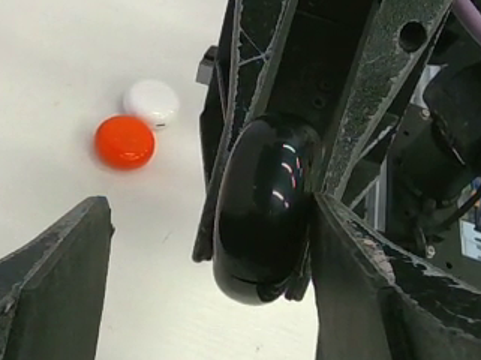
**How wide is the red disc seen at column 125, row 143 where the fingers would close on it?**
~0.048 m

